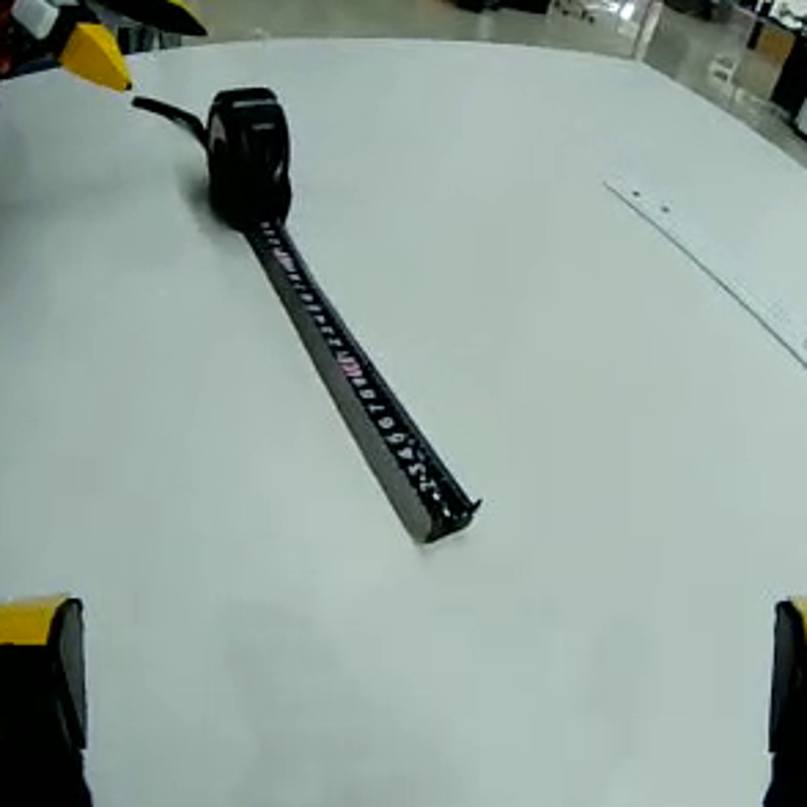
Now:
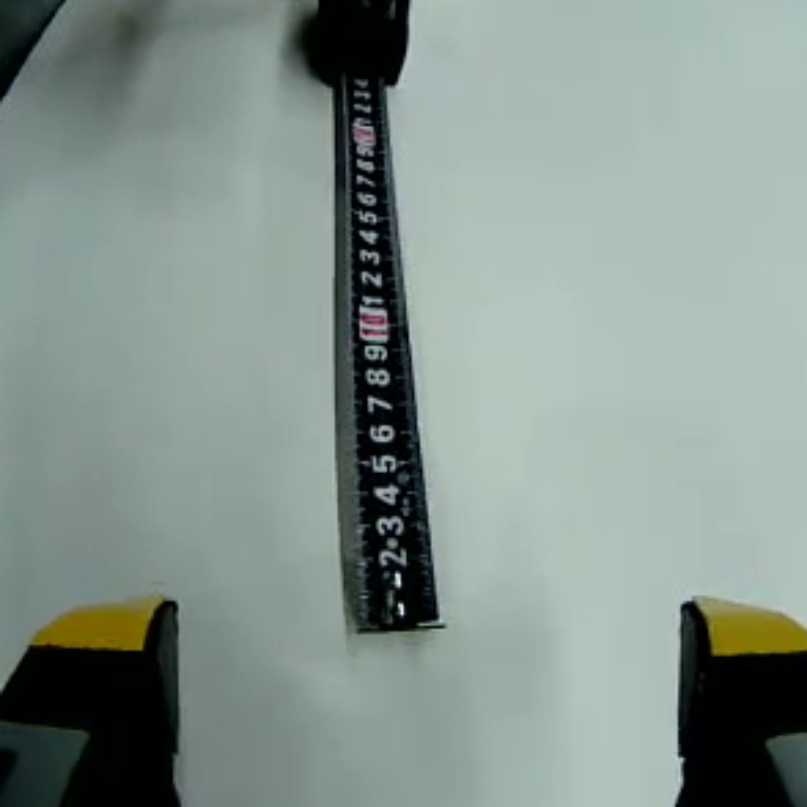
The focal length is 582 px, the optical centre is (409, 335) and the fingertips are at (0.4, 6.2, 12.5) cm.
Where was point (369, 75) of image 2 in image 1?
[269, 219]
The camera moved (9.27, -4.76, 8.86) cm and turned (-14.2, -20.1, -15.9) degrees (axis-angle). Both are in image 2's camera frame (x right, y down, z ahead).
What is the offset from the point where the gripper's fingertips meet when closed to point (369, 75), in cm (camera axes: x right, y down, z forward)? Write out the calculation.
Match in image 1: (269, 219)
Lens distortion: large, but it has little effect on this depth
Corrected for the turn = (269, 219) rotated by (14.2, 20.1, 15.9) degrees = (533, 52)
Parallax in x = 533 - 369 = 164 px
Pixels from centre = 533 - 409 = 124 px
Depth = (focal length * move right - pixels from centre * move ahead) / parallax = (582 * 9.27 - 124 * 8.86) / 164 = (5395.14 - 1098.64) / 164 = 4296.5 / 164 = 26.2 cm
Right of the camera ~ -1.9 cm
Down from the camera ~ -12.6 cm
Offset = (right, down, depth) - fingertips = (-1.9, -12.6, 26.2) - (0.4, 6.2, 12.5) = (-2.3, -18.8, 13.7) cm
Would the fingertips close on that exact spot? no
